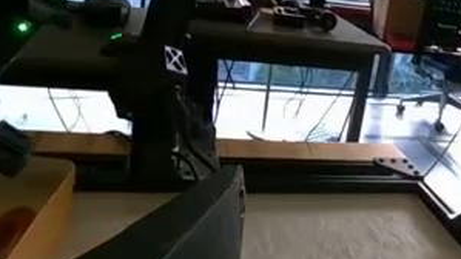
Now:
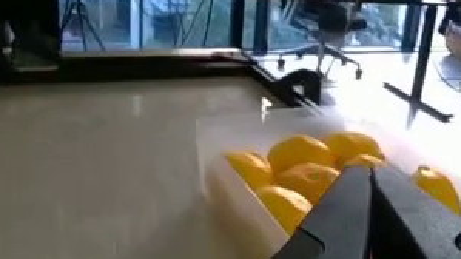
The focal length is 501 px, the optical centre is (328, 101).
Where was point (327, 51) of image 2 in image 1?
[449, 101]
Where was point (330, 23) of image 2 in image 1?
[458, 75]
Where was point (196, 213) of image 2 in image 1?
out of view
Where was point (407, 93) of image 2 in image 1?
out of view
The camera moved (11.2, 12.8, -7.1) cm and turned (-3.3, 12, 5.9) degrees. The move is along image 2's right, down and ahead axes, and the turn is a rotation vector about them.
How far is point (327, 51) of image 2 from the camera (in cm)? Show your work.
In image 1: (449, 101)
Lens distortion: small
With the camera's turn undone = (449, 101) rotated by (3.3, -12, -5.9) degrees = (340, 66)
Shift in y = 66 - 51 = 15 px
Pixels from centre = 66 - 101 = -35 px
Depth = (focal length × move down - pixels from centre × move ahead) / shift = (501 × 12.8 - (-35) × (-7.1)) / 15 = (6412.8 - 248.5) / 15 = 6164.3 / 15 = 411.0 cm
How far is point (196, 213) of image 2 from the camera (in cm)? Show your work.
In image 1: out of view, so can't triangulate
Estimated depth ≈ 42.3 cm
